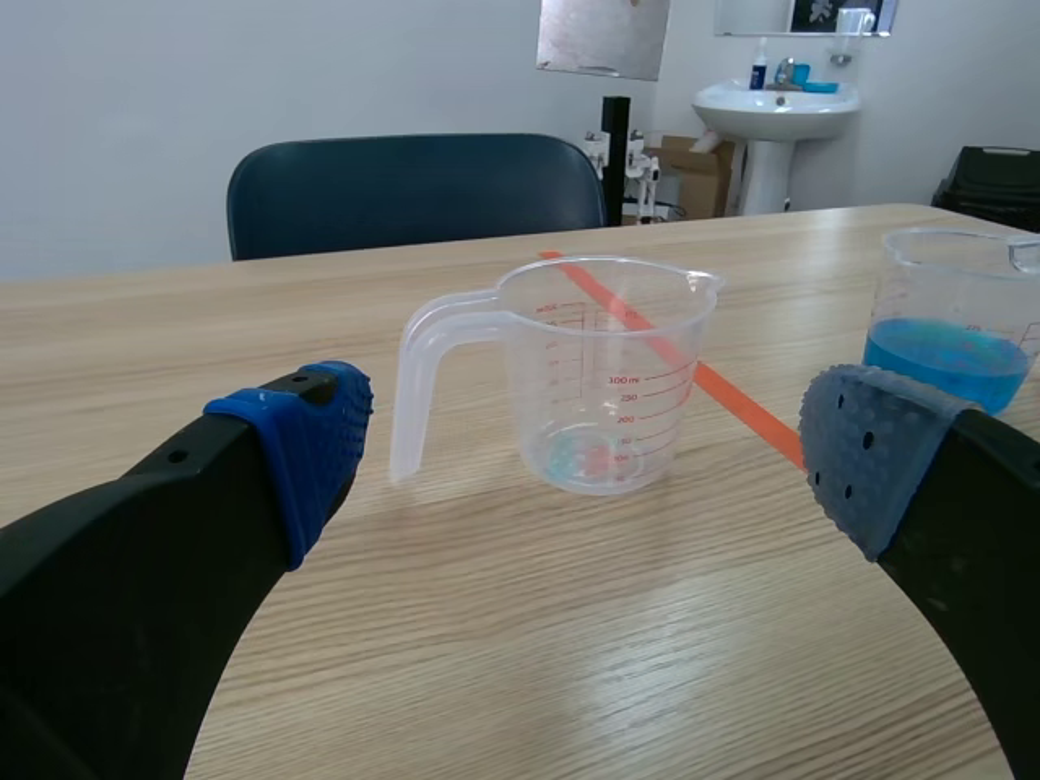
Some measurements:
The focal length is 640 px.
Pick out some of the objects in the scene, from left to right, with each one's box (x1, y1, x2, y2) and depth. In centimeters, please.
dark blue chair: [228, 135, 606, 260], 69.9 cm
clear plastic measuring cup: [390, 257, 723, 496], 23.5 cm
cardboard box: [645, 135, 734, 219], 264.8 cm
white pedestal sink: [694, 80, 860, 214], 240.2 cm
soap bottle: [749, 37, 769, 91], 245.8 cm
silver faucet: [767, 57, 803, 91], 248.9 cm
clear plastic measuring cup: [863, 229, 1040, 414], 31.7 cm

